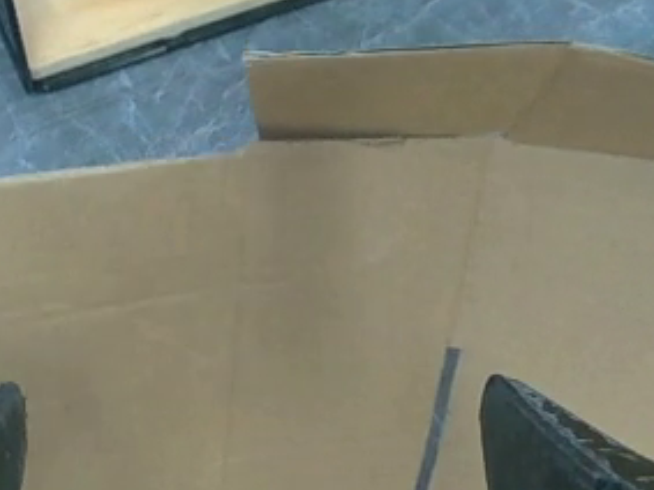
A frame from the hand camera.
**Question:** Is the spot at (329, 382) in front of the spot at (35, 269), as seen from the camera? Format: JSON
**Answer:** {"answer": false}

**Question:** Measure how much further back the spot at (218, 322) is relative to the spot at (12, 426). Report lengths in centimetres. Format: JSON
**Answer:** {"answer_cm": 7.4}

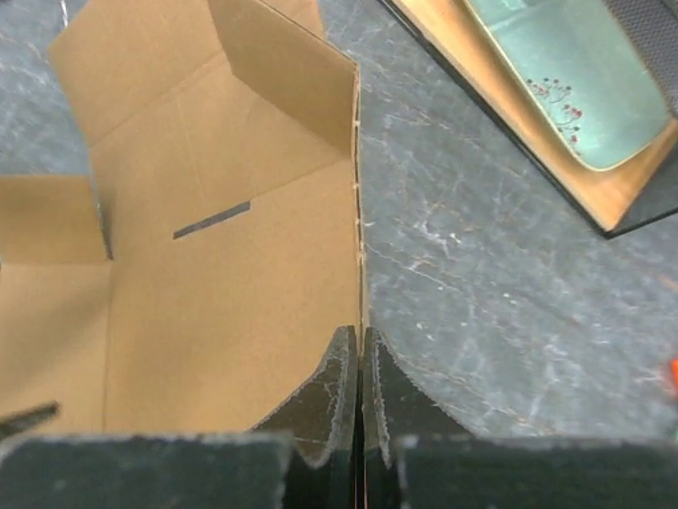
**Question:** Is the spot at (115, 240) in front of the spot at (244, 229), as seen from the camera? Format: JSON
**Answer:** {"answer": false}

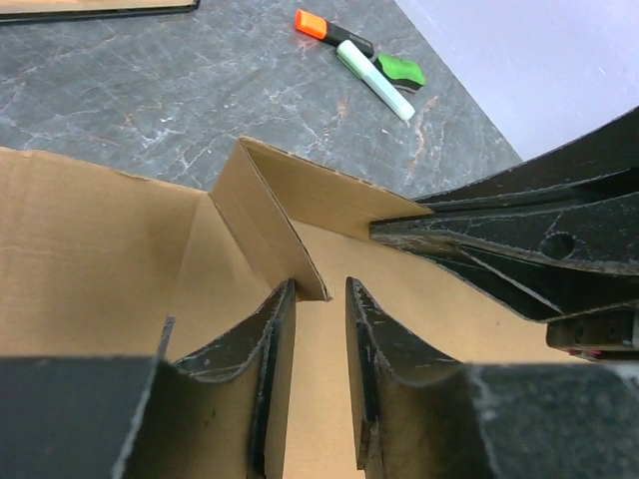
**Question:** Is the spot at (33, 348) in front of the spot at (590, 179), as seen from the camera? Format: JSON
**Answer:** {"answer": false}

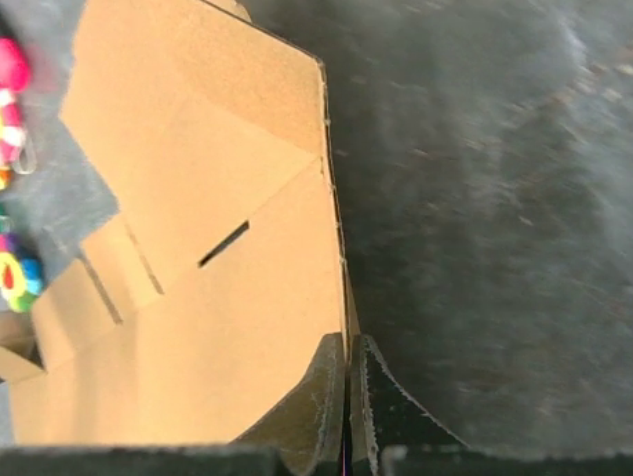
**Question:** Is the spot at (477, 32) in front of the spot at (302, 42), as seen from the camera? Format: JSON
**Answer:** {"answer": true}

